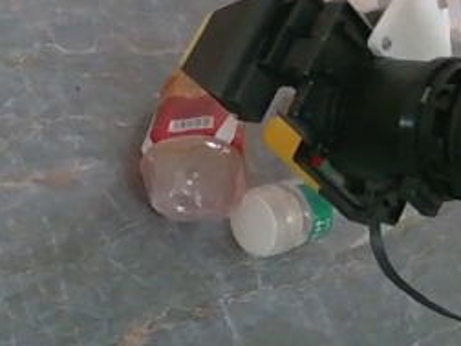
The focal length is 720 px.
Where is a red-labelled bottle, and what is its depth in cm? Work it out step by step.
Pixel: (194, 147)
Endpoints: (141, 146), (242, 146)
Span in pixels = 242 - 141 = 101 px
Real span: about 5.5 cm
Depth = focal length * real span / span in pixels = 720 * 5.5 / 101 = 39.2 cm
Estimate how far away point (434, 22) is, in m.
0.340
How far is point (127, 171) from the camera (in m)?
0.440
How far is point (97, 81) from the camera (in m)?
0.479
